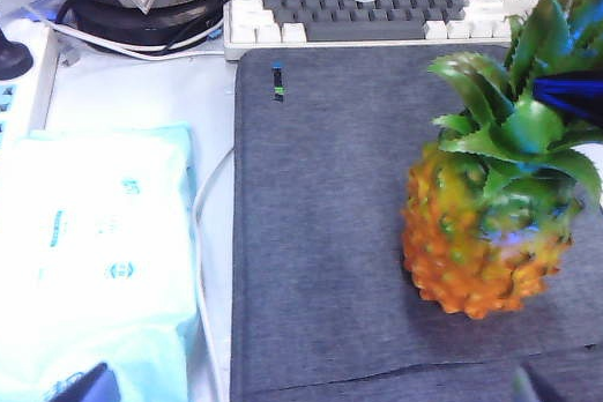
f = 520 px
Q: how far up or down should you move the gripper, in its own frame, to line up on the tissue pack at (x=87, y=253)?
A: down by 11.4cm
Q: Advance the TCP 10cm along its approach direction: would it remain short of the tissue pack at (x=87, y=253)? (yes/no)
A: yes
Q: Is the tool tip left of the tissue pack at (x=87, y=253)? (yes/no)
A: no
